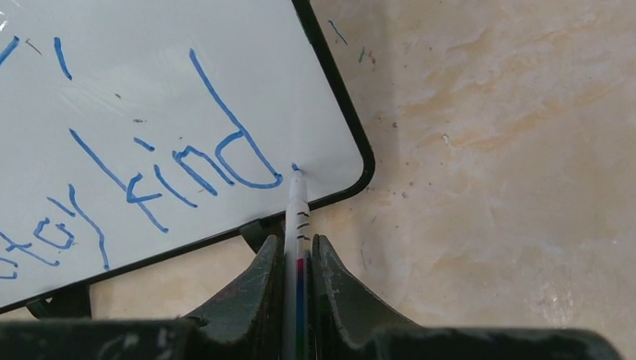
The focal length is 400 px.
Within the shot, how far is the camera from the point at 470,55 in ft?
0.79

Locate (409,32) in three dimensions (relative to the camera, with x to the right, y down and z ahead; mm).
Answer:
(59, -93, 257)

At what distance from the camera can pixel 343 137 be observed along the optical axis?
0.19 meters

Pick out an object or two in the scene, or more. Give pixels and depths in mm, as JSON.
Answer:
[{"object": "white marker", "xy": [298, 214], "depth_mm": 161}, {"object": "whiteboard", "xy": [150, 75], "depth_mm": 169}]

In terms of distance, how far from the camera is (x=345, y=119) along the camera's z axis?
184 mm

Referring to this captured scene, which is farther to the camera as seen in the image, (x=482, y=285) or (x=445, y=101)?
(x=445, y=101)

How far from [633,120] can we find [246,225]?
210 mm

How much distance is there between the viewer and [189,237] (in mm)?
229

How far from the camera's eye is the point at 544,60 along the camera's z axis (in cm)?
22.8

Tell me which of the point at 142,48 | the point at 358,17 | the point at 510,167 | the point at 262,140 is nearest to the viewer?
the point at 142,48

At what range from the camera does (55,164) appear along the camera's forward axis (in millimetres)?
197

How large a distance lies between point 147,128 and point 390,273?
0.483 ft

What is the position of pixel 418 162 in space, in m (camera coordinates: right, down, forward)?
(0.058, -0.010, 0.235)

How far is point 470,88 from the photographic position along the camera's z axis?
9.31 inches

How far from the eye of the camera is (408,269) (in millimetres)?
221

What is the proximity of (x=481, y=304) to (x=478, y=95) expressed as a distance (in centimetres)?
11.7

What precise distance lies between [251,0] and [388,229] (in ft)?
0.46

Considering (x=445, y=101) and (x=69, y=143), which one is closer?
(x=69, y=143)
